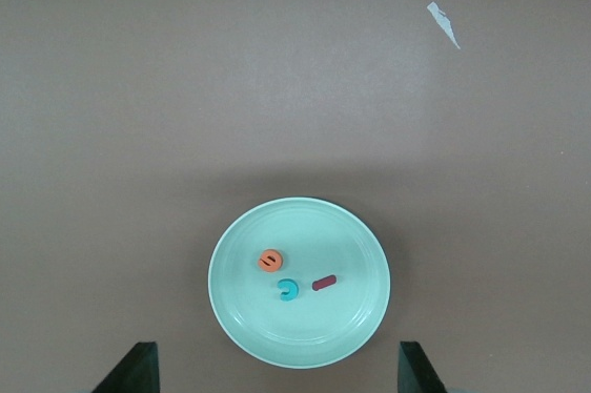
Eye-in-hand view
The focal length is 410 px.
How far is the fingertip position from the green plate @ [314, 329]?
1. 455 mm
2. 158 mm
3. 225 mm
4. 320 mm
4.
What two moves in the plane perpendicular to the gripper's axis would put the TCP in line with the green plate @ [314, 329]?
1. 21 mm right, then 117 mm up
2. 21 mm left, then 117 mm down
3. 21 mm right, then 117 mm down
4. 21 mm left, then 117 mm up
3.
